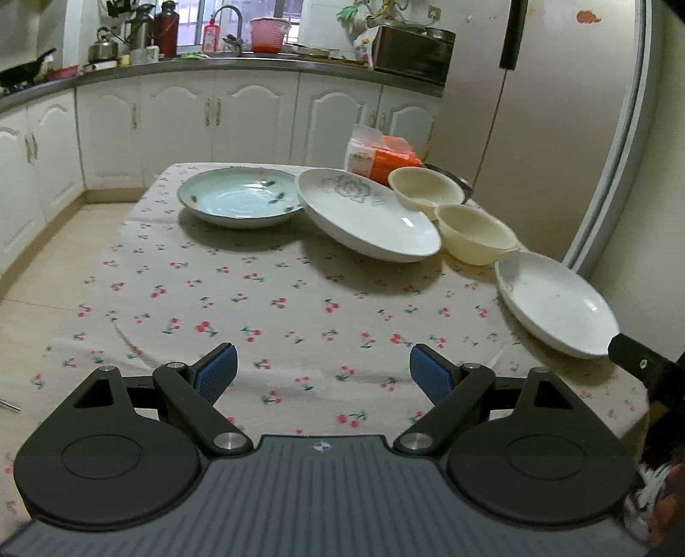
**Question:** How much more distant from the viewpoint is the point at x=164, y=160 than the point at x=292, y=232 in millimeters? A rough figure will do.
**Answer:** The point at x=164, y=160 is 895 millimetres farther back.

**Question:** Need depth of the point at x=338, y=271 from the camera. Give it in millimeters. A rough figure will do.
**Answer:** Depth: 299 millimetres.

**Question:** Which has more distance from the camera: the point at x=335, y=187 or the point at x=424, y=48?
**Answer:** The point at x=424, y=48, by depth.

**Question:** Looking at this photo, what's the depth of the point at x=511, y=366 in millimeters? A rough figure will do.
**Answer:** About 227 millimetres from the camera.

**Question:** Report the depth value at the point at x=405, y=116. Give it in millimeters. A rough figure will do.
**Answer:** Estimated at 1260 millimetres.

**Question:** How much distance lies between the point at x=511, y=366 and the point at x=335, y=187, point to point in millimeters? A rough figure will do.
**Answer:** That's roughly 290 millimetres.

